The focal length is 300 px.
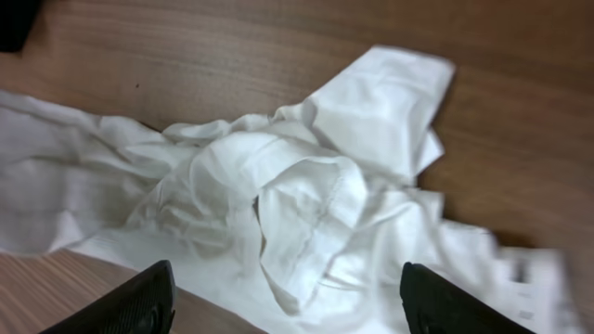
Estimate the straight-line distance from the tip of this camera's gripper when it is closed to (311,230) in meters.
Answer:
0.094

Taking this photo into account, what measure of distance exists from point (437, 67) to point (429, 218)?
0.097 metres

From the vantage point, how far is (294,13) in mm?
233

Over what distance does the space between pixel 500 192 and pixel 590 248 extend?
0.053 m

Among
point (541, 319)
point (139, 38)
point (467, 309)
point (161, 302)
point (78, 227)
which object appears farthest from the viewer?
point (139, 38)

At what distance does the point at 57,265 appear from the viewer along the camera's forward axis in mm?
329

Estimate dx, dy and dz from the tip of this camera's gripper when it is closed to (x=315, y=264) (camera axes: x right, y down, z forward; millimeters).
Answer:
(14, 28, 95)

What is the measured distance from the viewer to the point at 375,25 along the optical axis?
212mm

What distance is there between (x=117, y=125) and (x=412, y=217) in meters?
0.272

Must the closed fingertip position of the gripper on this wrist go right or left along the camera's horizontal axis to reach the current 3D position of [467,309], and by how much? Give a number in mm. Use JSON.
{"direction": "right", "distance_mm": 37}

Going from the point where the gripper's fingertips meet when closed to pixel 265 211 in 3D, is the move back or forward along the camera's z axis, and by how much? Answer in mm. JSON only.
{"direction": "forward", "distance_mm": 101}

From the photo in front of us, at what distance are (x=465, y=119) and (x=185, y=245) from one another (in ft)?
0.694

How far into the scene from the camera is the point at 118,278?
0.296m

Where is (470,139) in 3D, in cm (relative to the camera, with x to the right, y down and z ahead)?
(11.3, -1.7, 19.1)

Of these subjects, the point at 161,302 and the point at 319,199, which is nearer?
the point at 161,302

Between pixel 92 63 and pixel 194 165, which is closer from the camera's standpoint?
pixel 194 165

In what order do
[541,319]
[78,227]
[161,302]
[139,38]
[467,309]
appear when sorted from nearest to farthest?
[467,309] → [161,302] → [541,319] → [78,227] → [139,38]

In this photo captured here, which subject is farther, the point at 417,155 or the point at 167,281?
the point at 417,155

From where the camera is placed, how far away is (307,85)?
229 millimetres

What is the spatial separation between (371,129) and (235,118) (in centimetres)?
11.3

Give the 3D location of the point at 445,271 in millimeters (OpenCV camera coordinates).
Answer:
(93, 65, 185)

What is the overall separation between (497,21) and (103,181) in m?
0.304

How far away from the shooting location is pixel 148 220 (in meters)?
0.225

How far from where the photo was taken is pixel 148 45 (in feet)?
0.931

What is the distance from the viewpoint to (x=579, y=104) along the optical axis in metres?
0.172

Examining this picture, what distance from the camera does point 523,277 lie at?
7.03 inches

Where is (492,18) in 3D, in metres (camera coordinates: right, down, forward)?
(0.125, -0.093, 0.188)
